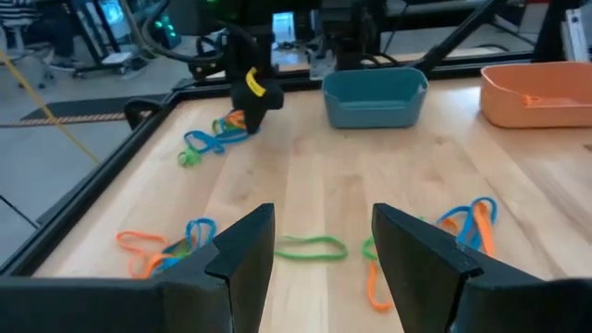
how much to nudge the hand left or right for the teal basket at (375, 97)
right by 119mm
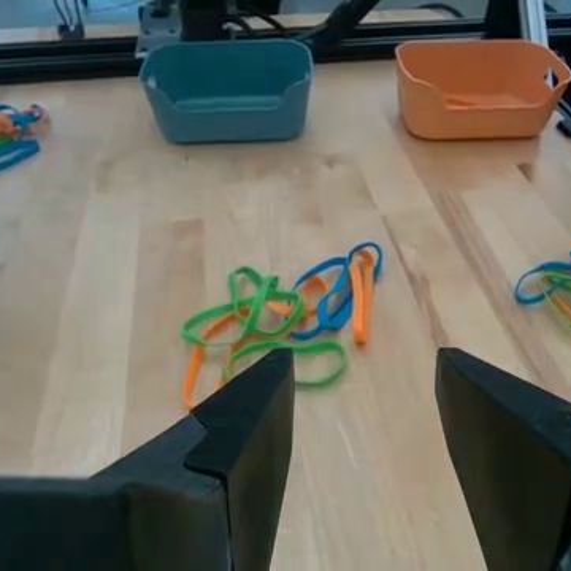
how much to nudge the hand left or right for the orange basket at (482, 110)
right by 135mm
